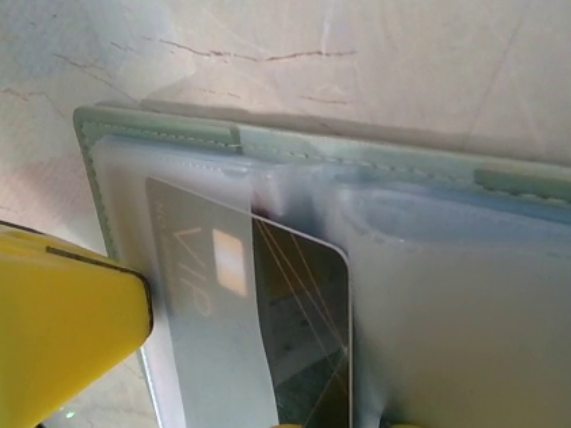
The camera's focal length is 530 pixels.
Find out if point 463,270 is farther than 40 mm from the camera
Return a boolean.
true
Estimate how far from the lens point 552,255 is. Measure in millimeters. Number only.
57
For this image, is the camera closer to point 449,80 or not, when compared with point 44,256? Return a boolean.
true
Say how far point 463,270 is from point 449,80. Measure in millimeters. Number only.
23
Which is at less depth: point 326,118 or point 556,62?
point 556,62
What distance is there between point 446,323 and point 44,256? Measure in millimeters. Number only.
78
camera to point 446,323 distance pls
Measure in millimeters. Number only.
68
